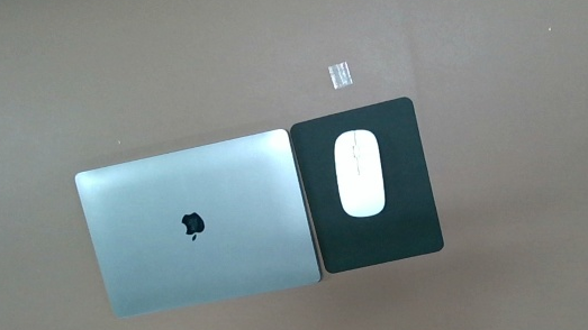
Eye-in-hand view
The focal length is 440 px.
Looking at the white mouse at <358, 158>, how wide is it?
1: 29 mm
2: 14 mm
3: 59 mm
3: 59 mm
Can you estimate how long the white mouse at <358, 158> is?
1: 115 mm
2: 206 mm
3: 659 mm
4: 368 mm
1: 115 mm
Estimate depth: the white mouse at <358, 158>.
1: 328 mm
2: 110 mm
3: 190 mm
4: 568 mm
4: 568 mm
